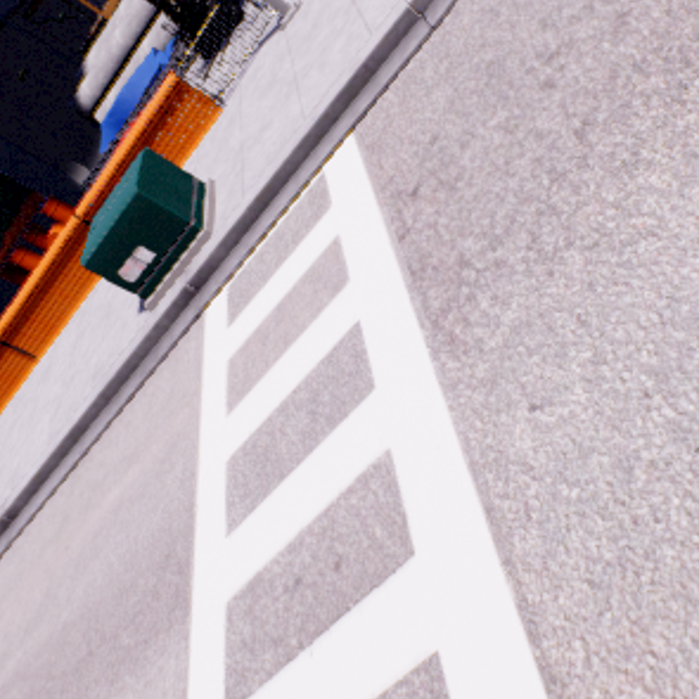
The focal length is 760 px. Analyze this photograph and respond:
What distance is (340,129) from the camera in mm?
8238

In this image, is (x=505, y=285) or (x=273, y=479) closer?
(x=505, y=285)

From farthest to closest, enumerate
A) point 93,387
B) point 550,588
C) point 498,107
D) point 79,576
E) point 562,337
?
point 93,387 > point 79,576 > point 498,107 > point 562,337 > point 550,588

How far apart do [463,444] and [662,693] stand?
175cm

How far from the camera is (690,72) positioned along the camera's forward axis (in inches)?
167

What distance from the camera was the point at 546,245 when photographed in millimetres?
4603

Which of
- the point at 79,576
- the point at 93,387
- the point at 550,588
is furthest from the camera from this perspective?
the point at 93,387

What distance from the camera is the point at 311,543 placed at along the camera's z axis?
17.1 ft

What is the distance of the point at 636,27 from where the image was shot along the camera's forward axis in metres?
4.84

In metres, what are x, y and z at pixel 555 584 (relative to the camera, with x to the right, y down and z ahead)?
(0.94, 1.04, 3.51)

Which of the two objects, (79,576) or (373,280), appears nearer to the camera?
(373,280)

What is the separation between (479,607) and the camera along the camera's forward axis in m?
3.81

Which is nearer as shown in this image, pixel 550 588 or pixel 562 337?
pixel 550 588

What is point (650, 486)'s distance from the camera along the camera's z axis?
332 centimetres

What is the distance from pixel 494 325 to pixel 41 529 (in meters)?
8.20

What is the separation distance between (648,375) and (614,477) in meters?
0.51

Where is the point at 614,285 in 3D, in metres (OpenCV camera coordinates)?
(1.42, -0.36, 4.00)

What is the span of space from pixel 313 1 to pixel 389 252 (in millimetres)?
6762

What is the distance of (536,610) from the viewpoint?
3533mm

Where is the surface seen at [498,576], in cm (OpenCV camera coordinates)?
(73, 109, 379)

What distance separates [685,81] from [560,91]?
3.68 feet

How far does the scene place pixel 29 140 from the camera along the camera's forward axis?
21.1 meters

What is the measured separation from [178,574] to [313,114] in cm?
505
